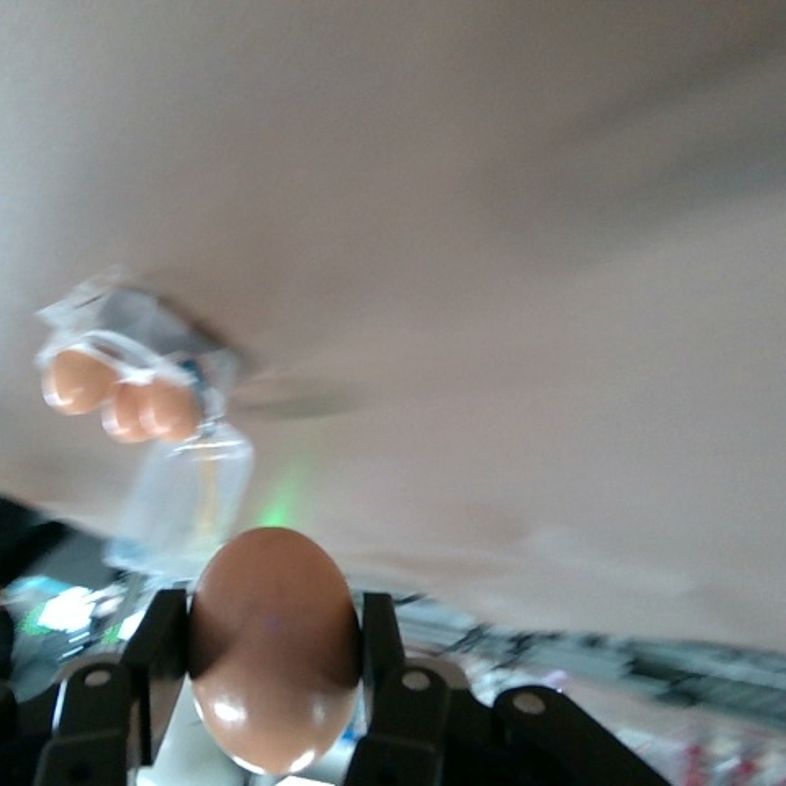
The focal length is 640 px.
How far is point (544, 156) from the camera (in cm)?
20.0
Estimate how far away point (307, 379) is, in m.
0.40
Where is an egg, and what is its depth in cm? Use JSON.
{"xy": [79, 380], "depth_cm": 37.8}
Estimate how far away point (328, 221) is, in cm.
26.0
